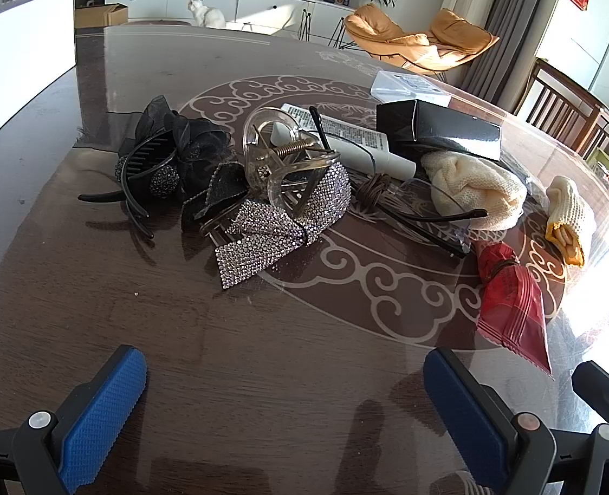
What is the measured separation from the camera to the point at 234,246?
0.137 metres

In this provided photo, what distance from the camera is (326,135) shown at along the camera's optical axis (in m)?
0.226

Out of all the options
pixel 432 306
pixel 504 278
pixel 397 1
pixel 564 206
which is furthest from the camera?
pixel 397 1

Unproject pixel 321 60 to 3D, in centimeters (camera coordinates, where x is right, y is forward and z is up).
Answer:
(2.8, 42.3, 26.8)

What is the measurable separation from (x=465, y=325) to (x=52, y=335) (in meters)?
0.201

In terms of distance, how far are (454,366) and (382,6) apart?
121.74 inches

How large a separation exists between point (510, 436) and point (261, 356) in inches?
3.76

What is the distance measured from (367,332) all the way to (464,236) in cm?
10.3

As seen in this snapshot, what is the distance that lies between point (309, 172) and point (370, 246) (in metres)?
0.061

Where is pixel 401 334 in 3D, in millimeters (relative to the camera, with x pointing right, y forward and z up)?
(46, 150, -41)

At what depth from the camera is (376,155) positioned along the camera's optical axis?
0.225m

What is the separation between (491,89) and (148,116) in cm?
278.5

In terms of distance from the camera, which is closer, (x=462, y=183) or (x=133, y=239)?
(x=133, y=239)

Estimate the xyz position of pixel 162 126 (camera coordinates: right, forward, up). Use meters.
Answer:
(-0.079, 0.166, 0.069)

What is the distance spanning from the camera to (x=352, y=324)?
14.8 cm

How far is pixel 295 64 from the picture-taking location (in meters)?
0.381

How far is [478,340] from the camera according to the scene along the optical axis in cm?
15.9

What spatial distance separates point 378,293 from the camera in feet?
0.537

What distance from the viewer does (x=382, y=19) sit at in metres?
1.791

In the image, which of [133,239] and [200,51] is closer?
[133,239]

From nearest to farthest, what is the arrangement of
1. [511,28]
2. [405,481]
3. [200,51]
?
1. [405,481]
2. [200,51]
3. [511,28]

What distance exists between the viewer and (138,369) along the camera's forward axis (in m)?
0.101

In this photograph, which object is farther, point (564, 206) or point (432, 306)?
point (564, 206)
